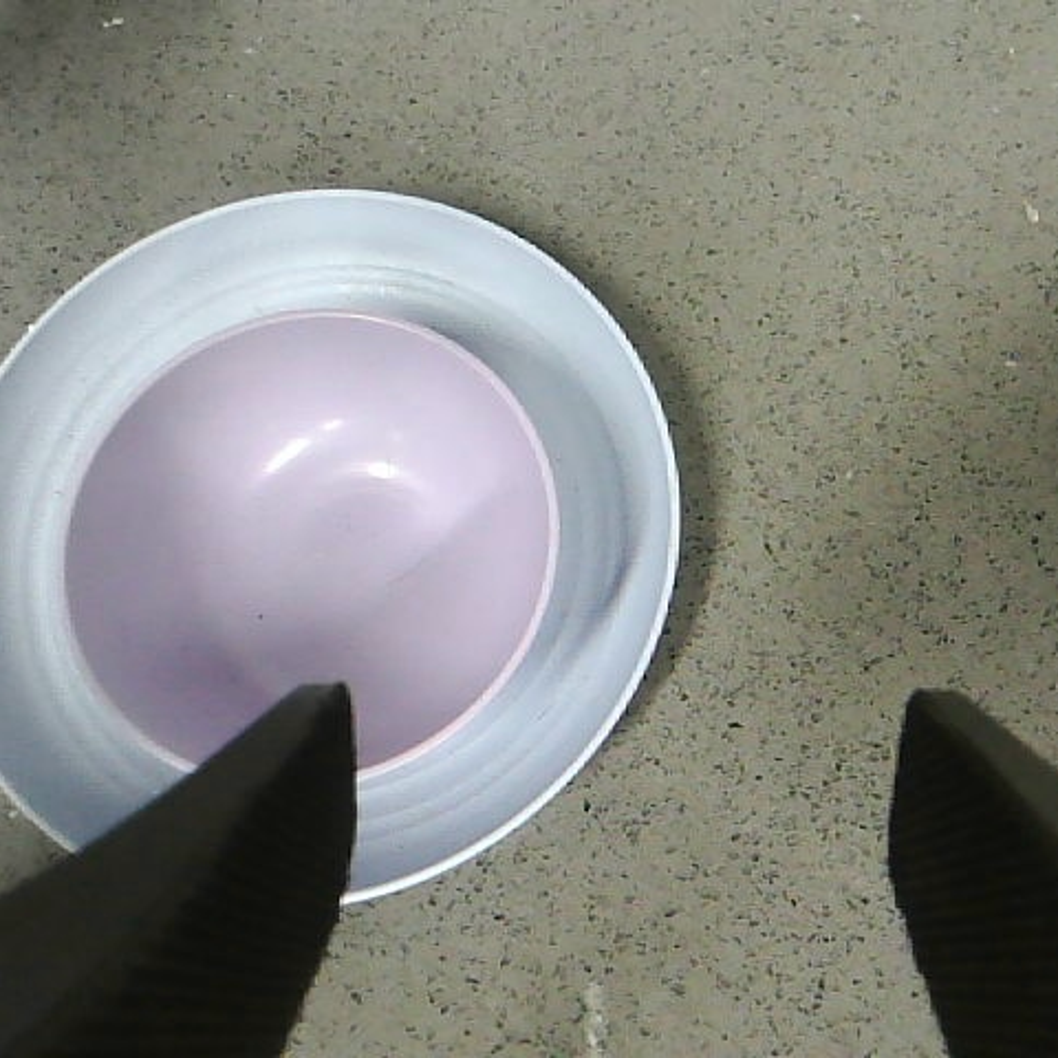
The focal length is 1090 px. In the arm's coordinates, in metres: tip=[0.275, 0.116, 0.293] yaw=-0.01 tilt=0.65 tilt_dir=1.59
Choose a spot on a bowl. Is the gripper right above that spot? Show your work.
Bowl: at (115, 530)
Going straight down, the gripper lands at: (631, 788)
Offset right in the picture ≈ -0.148 m
Offset up in the picture ≈ 0.069 m
Picture right, in the arm's axes = (cos(yaw), sin(yaw)) = (cos(-0.01), sin(-0.01)) = (1.000, -0.010)
Picture up, in the arm's axes = (-sin(yaw), cos(yaw)) = (0.010, 1.000)
Move = offset right × picture right + offset up × picture up = -0.148 × (1.000, -0.010) + 0.069 × (0.010, 1.000) = (-0.147, 0.070) m
Target = tip + move = (0.275, 0.116) + (-0.147, 0.070) = (0.128, 0.186) m
Length of the move = √((-0.147)² + 0.070²) = 0.163 m
Lined up (within 0.02 m)? 0.163 ≥ 0.02, so no
